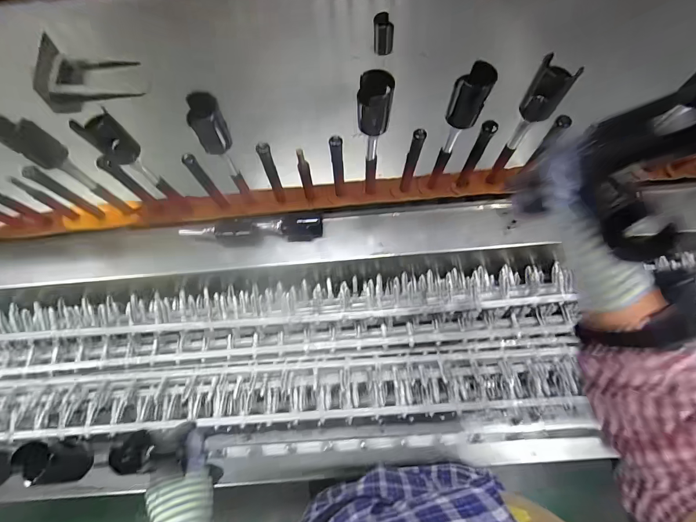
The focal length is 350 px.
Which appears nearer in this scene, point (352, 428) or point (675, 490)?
point (675, 490)

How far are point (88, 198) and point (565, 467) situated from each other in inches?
49.76

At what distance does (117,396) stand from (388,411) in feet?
1.58

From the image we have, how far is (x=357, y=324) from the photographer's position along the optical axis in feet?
2.06

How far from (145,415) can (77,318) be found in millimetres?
212

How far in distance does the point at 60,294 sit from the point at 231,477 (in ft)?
1.54

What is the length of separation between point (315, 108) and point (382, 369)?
802 millimetres

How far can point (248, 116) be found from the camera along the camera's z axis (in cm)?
107.4

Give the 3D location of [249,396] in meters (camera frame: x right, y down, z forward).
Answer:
(-0.174, 0.238, 0.604)

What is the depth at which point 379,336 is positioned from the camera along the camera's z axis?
2.002 feet

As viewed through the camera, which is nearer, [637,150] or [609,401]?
[609,401]

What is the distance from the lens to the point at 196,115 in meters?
0.40

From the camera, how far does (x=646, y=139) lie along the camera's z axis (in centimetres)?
58.1

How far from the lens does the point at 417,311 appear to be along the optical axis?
0.58m

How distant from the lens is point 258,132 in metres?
1.10

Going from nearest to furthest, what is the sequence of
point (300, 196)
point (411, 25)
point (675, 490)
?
point (675, 490), point (300, 196), point (411, 25)

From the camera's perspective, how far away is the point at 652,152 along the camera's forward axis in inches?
22.78

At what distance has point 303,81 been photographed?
100.3 cm

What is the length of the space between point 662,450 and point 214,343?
0.60 meters

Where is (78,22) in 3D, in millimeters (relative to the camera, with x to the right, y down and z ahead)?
(-688, -609, 869)

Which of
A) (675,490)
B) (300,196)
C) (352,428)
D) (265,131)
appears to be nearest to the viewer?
(675,490)

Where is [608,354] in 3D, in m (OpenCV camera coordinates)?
(0.234, 0.084, 0.314)

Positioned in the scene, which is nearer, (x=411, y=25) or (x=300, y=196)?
(x=300, y=196)
